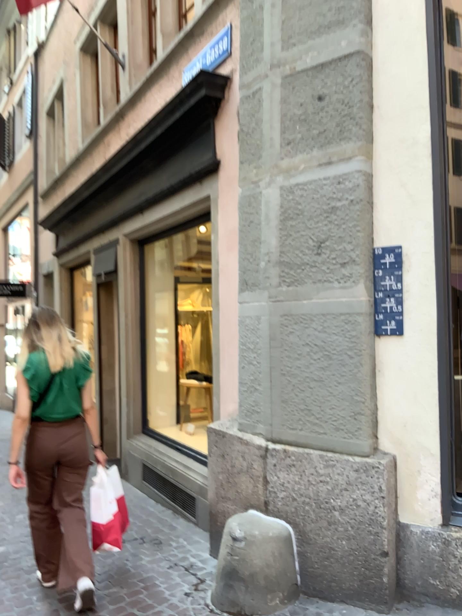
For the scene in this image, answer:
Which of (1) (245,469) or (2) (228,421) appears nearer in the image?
(1) (245,469)

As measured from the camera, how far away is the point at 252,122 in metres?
3.08

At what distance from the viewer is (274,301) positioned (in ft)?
9.39

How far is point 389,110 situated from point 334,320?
43.2 inches

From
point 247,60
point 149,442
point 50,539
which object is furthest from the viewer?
point 149,442

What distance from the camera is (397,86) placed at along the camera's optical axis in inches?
102

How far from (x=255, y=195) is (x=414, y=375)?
53.7 inches

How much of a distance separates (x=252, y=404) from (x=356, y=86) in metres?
1.83

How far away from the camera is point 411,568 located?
2.52 metres

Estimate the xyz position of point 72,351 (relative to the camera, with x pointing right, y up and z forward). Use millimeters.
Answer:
(-893, -252, 2885)

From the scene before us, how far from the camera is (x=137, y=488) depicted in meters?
4.83

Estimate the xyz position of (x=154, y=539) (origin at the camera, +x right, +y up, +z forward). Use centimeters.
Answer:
(-54, -160, 356)

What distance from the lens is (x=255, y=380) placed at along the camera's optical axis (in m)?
3.03

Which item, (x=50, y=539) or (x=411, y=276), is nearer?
(x=411, y=276)

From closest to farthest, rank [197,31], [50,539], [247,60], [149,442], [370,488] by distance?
[370,488] → [50,539] → [247,60] → [197,31] → [149,442]

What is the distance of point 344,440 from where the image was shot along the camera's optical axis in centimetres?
261

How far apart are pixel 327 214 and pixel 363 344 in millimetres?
696

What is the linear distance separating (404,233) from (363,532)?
149 centimetres

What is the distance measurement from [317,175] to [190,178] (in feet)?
5.04

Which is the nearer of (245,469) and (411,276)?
(411,276)

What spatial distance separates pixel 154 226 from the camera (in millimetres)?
4684

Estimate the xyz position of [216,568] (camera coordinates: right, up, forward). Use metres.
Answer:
(-0.08, -1.40, 2.75)

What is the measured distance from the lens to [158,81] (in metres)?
4.38
